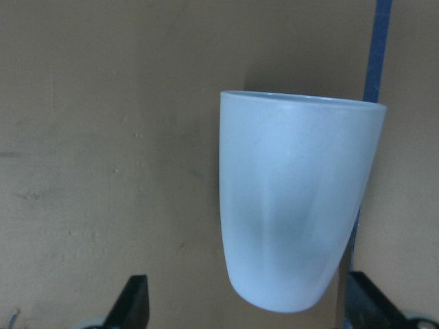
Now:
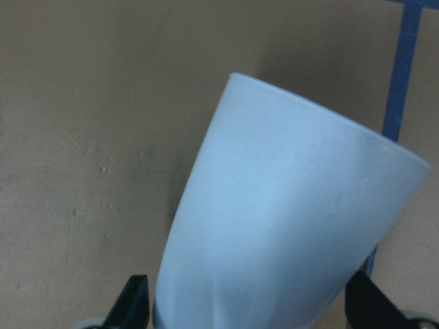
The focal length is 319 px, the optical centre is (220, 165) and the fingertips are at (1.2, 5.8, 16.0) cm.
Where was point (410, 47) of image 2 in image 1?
[384, 26]
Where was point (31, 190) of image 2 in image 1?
[78, 152]
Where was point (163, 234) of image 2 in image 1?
[187, 187]
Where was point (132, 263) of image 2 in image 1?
[162, 212]
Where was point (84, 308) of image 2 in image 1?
[123, 250]
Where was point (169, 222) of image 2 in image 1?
[191, 178]
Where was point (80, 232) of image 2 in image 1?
[119, 187]
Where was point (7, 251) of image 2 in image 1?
[60, 203]
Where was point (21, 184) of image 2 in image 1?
[71, 148]
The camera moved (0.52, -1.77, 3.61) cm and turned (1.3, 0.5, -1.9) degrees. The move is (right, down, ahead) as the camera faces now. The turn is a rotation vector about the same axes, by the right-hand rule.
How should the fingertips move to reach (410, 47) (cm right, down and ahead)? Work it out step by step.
In image 1: (384, 26)
Lens distortion: small
Without the rotation = (384, 26) rotated by (-1.3, -0.5, 1.9) degrees = (383, 40)
Disparity in x = 383 - 410 = -27 px
Pixels from centre = 383 - 220 = 163 px
Depth = (focal length * move right - pixels from centre * move ahead) / disparity = (319 * 0.52 - 163 * 3.61) / (-27) = (165.88 - 588.43) / (-27) = -422.55 / (-27) = 15.7 cm
Right of the camera = (x - centre x) * depth / focal length = (410 - 220) * 15.7 / 319 = 9.4 cm
Down from the camera = (y - centre y) * depth / focal length = (47 - 165) * 15.7 / 319 = -5.8 cm
From the fingertips = (right, down, depth) - fingertips = (9.4, -5.8, 15.7) - (1.2, 5.8, 16.0) = (8.2, -11.6, -0.3) cm
Would closing now pinch that exact spot? no
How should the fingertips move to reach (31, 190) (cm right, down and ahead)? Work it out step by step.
In image 1: (78, 152)
Lens distortion: small
Without the rotation = (78, 152) rotated by (-1.3, -0.5, 1.9) degrees = (75, 154)
Disparity in x = 75 - 31 = 44 px
Pixels from centre = 75 - 220 = -145 px
Depth = (focal length * move right - pixels from centre * move ahead) / disparity = (319 * 0.52 - (-145) * 3.61) / 44 = (165.88 - (-523.45)) / 44 = 689.33 / 44 = 15.7 cm
Right of the camera = (x - centre x) * depth / focal length = (31 - 220) * 15.7 / 319 = -9.3 cm
Down from the camera = (y - centre y) * depth / focal length = (190 - 165) * 15.7 / 319 = 1.2 cm
From the fingertips = (right, down, depth) - fingertips = (-9.3, 1.2, 15.7) - (1.2, 5.8, 16.0) = (-10.5, -4.6, -0.3) cm
Would closing now pinch that exact spot? no
